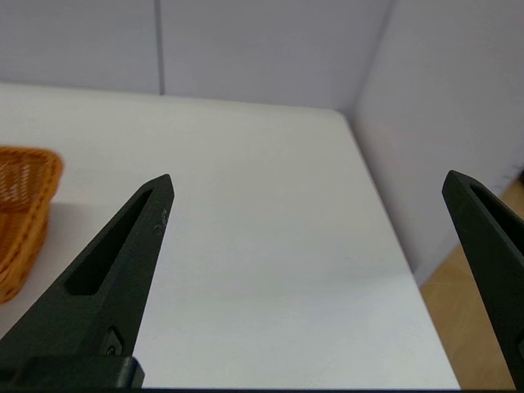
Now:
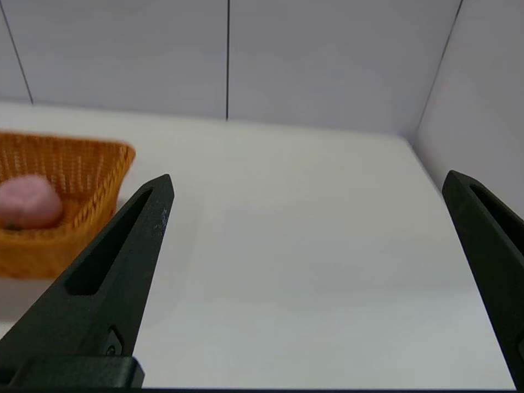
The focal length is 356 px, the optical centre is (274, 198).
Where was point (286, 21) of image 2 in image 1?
out of view
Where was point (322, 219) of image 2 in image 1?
[259, 217]
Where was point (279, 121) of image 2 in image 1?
[218, 96]
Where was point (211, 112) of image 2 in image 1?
[144, 87]
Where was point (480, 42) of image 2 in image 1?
[413, 33]
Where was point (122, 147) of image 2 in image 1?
[49, 156]
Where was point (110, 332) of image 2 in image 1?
on the gripper
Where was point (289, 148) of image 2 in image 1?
[228, 130]
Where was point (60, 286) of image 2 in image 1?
on the gripper
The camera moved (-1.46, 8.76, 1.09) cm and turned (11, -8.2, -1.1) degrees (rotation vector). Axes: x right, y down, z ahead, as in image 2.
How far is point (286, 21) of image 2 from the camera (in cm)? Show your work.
Same point in image 1: out of view, so can't triangulate
Estimated depth ≈ 58.4 cm
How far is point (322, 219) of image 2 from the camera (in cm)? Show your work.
Same point in image 1: (259, 217)
Lens distortion: small
Without the rotation = (259, 217) rotated by (-11, 8.2, 1.1) degrees = (309, 288)
Parallax in y = 288 - 219 = 69 px
Pixels from centre = 288 - 198 = 90 px
Depth = (focal length × move down - pixels from centre × move ahead) / parallax = (356 × 8.76 - 90 × 1.09) / 69 = (3118.56 - 98.1) / 69 = 3020.46 / 69 = 43.8 cm
